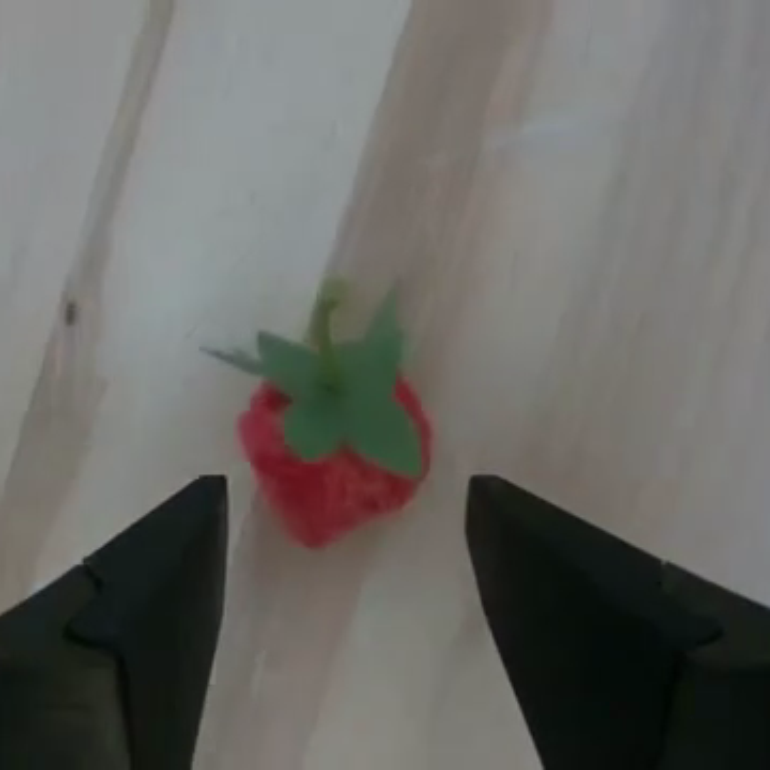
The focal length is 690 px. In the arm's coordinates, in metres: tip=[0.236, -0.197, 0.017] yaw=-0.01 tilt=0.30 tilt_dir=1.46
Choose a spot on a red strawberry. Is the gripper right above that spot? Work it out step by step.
Red strawberry: pixel (328, 439)
Going straight down, the gripper lands at: (342, 489)
Offset right in the image ≈ -0.002 m
Offset up in the image ≈ 0.009 m
Image right, in the arm's axes = (cos(yaw), sin(yaw)) = (cos(-0.01), sin(-0.01)) = (1.000, -0.010)
Image up, in the arm's axes = (-sin(yaw), cos(yaw)) = (0.010, 1.000)
Move = offset right · image right + offset up · image up = -0.002 · (1.000, -0.010) + 0.009 · (0.010, 1.000) = (-0.002, 0.009) m
Target = tip + move = (0.236, -0.197) + (-0.002, 0.009) = (0.234, -0.188) m
Length of the move = √((-0.002)² + 0.009²) = 0.009 m
Lined up (within 0.02 m)? 0.009 < 0.02, so yes
